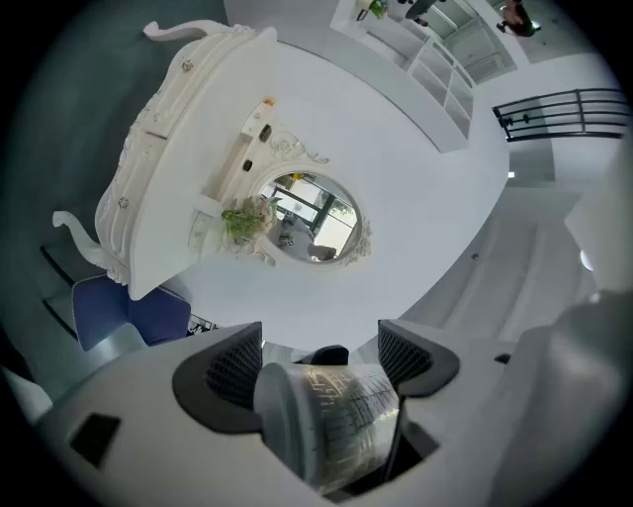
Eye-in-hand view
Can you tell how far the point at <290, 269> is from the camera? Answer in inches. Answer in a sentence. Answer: The point at <290, 269> appears at a camera distance of 30.3 inches.
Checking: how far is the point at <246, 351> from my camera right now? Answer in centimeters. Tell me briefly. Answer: The point at <246, 351> is at a depth of 6.6 centimeters.
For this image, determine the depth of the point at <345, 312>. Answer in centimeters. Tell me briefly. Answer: The depth of the point at <345, 312> is 95.6 centimeters.
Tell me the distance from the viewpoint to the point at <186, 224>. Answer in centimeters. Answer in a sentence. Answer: In this image, the depth of the point at <186, 224> is roughly 46.8 centimeters.
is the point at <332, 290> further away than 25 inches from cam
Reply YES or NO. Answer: YES
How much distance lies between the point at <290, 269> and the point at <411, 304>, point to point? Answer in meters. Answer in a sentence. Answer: The vector from the point at <290, 269> to the point at <411, 304> has a length of 1.068 meters.
